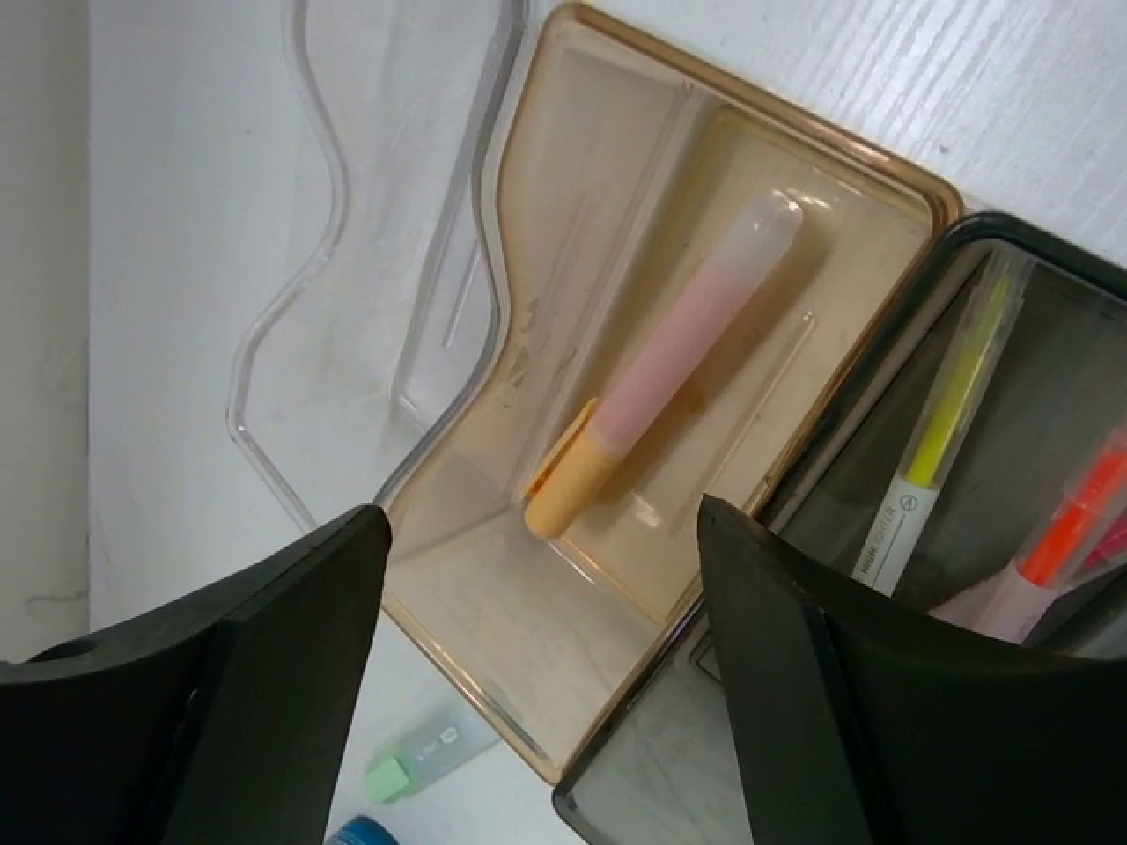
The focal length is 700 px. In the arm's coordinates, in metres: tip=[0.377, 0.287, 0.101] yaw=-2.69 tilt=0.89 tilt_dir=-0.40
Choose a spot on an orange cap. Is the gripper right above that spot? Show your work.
Orange cap: at (573, 484)
Spot straight below the gripper: (700, 446)
Gap right in the image ≈ -0.029 m
Gap up in the image ≈ -0.012 m
Image right, in the arm's axes = (cos(yaw), sin(yaw)) = (cos(-2.69), sin(-2.69)) = (-0.900, -0.436)
Image up, in the arm's axes = (-sin(yaw), cos(yaw)) = (0.436, -0.900)
Move = gap right × image right + gap up × image up = -0.029 × (-0.900, -0.436) + (-0.012) × (0.436, -0.900) = (0.021, 0.023) m
Goal = tip + move = (0.377, 0.287) + (0.021, 0.023) = (0.398, 0.310) m
Distance to move = √(0.021² + 0.023²) = 0.031 m
Lined up (within 0.02 m)? 0.031 ≥ 0.02, so no
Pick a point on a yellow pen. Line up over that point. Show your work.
Yellow pen: at (941, 432)
Spot straight below the gripper: (700, 446)
Gap right in the image ≈ 0.065 m
Gap up in the image ≈ 0.017 m
Image right, in the arm's axes = (cos(yaw), sin(yaw)) = (cos(-2.69), sin(-2.69)) = (-0.900, -0.436)
Image up, in the arm's axes = (-sin(yaw), cos(yaw)) = (0.436, -0.900)
Move = gap right × image right + gap up × image up = 0.065 × (-0.900, -0.436) + 0.017 × (0.436, -0.900) = (-0.051, -0.044) m
Goal = tip + move = (0.377, 0.287) + (-0.051, -0.044) = (0.326, 0.243) m
Distance to move = √((-0.051)² + (-0.044)²) = 0.067 m
Lined up before the move (within 0.02 m)? 0.067 ≥ 0.02, so no
